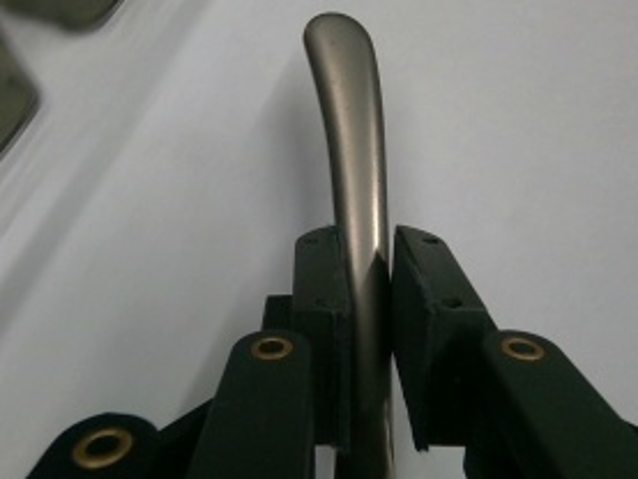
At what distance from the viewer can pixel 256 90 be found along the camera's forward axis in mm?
164

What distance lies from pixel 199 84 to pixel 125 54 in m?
0.029

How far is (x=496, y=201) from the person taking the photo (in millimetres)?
148

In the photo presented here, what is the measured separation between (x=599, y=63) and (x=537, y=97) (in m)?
0.031

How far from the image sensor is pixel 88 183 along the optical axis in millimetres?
147

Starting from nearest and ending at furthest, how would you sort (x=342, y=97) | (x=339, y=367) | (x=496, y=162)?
(x=339, y=367) < (x=342, y=97) < (x=496, y=162)

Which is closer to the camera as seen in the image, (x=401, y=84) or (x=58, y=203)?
(x=58, y=203)

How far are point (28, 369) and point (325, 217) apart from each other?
0.086 meters

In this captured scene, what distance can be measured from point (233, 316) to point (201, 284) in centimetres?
1.3

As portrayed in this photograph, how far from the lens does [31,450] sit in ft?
0.380

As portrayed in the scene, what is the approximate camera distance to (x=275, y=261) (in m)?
0.138

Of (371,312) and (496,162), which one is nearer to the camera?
(371,312)

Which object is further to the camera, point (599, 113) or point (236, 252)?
point (599, 113)

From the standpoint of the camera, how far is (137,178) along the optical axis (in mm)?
148

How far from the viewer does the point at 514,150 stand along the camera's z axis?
0.156 m

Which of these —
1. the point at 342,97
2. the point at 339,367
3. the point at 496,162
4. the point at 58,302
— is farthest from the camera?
the point at 496,162

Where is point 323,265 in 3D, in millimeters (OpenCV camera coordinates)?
(1, 5, 88)

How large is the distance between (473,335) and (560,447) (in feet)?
0.075

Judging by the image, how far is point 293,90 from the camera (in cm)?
16.5

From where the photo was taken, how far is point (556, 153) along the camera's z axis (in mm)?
156

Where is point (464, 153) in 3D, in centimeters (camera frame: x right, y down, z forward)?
(4.5, -2.7, 15.5)

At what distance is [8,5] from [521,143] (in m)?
0.181

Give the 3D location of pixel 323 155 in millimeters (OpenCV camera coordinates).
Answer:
(1, -26, 154)
